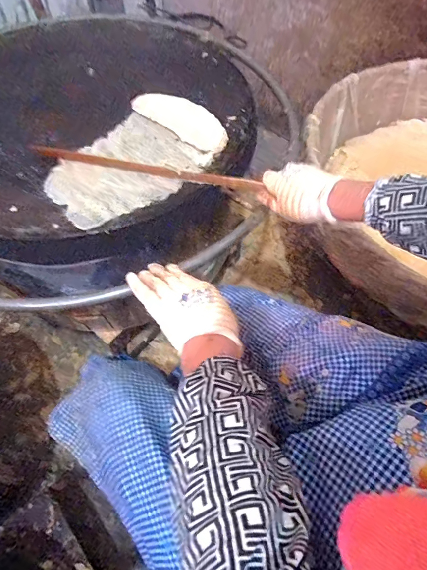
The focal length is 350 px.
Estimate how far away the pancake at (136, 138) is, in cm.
56.1
